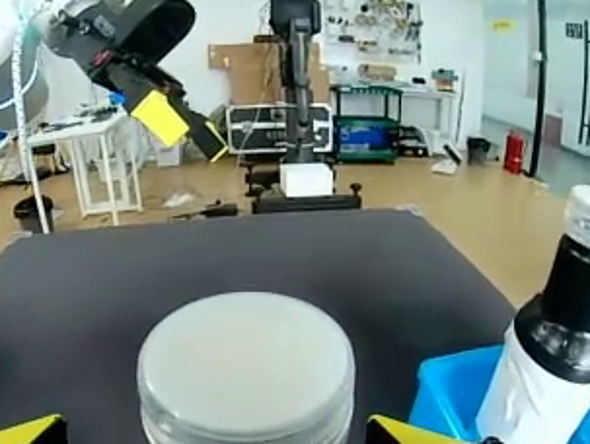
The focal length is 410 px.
The camera depth at the bottle located at (248, 390) is 0.06 m.
From the spot at (458, 185) to the bottle located at (248, 390) it is 3.59 m.
From the look of it, the spot at (367, 80) is 4.13 m from the camera.
Comparing the spot at (69, 222) with the spot at (458, 185), the nearer to the camera is the spot at (69, 222).
The spot at (450, 76) appears at a camera distance of 4.22 m.
From the look of it, the spot at (119, 63) is 0.29 m from the camera.
Along the camera's viewing axis, the spot at (96, 293) is 0.43 m out.
